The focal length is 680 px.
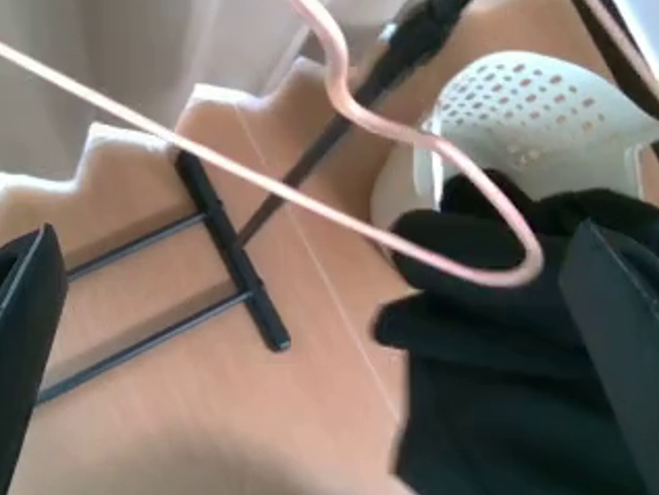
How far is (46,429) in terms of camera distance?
41.39 inches

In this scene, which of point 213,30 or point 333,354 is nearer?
point 213,30

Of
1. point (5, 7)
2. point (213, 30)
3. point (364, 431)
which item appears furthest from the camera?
point (364, 431)

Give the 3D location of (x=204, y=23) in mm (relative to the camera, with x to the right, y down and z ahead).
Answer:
(-171, -304, 918)

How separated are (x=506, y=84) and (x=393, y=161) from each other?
228 mm

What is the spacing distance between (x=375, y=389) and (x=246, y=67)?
61.3 centimetres

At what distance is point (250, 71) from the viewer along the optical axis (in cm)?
116.3

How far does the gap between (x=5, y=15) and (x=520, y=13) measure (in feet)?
4.01

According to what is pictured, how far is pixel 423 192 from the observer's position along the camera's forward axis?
3.440 ft

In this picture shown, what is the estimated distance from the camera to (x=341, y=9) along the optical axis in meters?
1.11

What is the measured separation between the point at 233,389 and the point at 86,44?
60.8 cm

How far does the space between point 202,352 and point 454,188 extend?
57.9 centimetres

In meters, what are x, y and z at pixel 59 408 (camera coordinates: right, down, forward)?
(-0.444, 0.264, 1.063)

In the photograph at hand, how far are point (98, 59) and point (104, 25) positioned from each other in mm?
101

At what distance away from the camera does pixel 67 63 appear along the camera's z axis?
845 mm

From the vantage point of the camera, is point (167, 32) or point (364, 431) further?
point (364, 431)

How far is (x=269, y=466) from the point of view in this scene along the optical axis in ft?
3.76

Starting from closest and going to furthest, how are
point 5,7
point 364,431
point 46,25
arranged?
point 5,7 → point 46,25 → point 364,431

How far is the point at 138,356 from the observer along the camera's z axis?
1123mm

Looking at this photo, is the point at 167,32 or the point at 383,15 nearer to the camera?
the point at 167,32

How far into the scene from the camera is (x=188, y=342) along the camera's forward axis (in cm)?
115.3

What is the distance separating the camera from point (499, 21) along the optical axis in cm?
153.1

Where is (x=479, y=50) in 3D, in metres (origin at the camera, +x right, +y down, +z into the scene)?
(0.316, -0.421, 1.497)
